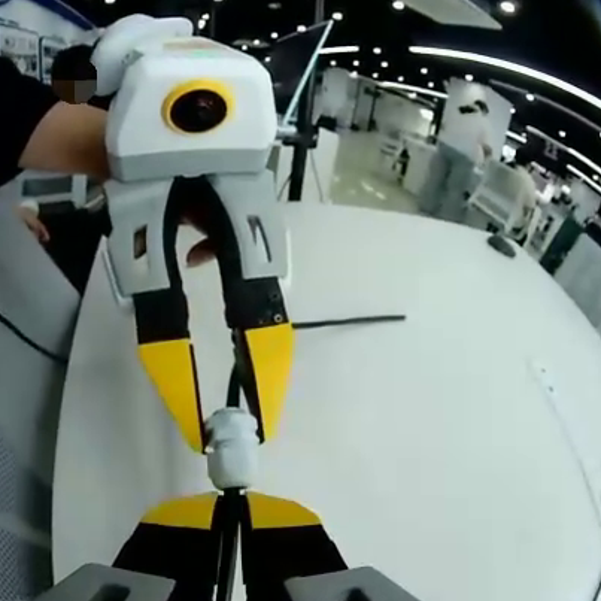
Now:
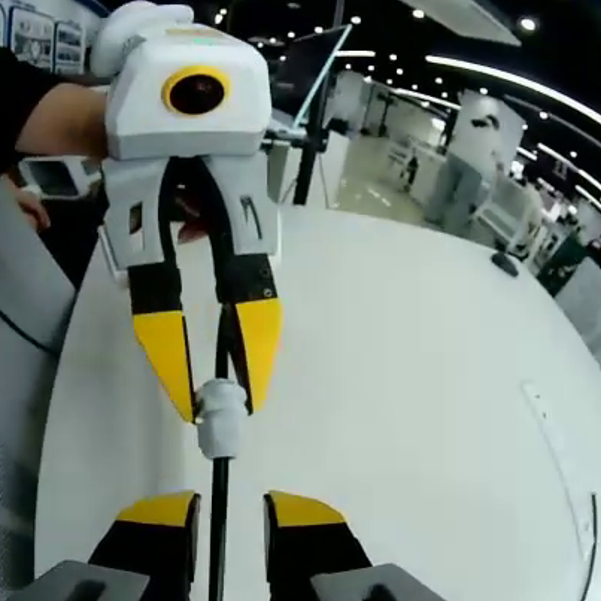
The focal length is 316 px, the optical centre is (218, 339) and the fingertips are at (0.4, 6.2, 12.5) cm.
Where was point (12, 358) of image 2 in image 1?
[20, 367]
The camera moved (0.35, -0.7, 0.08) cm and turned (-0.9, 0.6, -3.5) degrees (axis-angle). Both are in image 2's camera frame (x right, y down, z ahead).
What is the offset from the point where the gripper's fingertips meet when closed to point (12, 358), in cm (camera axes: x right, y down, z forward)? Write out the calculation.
In image 1: (20, 367)
Lens distortion: too large to triangulate
Estimated depth: about 23.0 cm
Right of the camera: about -17.6 cm
Down from the camera: about 1.6 cm
From the fingertips = (right, down, depth) - fingertips = (-17.6, 1.6, 23.0) - (0.4, 6.2, 12.5) = (-18.0, -4.6, 10.5) cm
Would the fingertips close on that exact spot? no
